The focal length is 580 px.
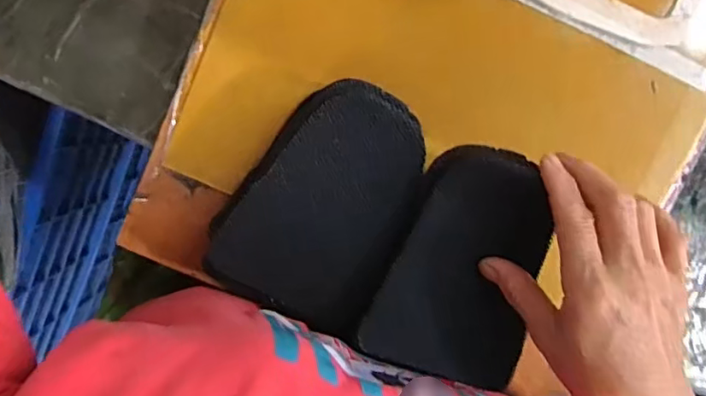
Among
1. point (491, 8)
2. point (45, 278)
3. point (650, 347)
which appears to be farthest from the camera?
point (45, 278)

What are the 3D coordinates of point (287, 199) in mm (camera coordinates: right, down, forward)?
(-41, 1, 354)

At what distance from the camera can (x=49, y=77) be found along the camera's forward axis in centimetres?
42.6

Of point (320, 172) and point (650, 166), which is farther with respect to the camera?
point (650, 166)

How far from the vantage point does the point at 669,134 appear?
0.434 metres

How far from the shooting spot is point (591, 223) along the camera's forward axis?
0.314 metres

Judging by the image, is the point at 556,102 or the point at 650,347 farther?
the point at 556,102

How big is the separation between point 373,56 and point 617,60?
17.4 centimetres

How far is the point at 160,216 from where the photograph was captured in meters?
0.409

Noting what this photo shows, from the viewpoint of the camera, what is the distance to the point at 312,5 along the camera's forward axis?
0.398 meters

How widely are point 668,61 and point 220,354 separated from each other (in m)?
0.373

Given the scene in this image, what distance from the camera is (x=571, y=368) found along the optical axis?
0.314 meters

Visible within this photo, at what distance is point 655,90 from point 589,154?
2.57 inches

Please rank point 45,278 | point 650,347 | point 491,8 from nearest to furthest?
1. point 650,347
2. point 491,8
3. point 45,278

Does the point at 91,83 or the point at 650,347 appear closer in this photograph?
the point at 650,347

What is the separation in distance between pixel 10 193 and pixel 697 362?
2.139ft

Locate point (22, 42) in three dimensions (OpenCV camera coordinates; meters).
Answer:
(-0.248, -0.116, 0.424)

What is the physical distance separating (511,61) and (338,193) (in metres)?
0.161

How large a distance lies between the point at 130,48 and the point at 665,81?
391 mm

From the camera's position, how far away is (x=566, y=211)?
12.61 inches

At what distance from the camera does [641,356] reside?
0.301m

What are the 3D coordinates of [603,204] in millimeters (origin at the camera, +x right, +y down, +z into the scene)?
(134, 4, 319)

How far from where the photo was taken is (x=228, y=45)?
395 mm
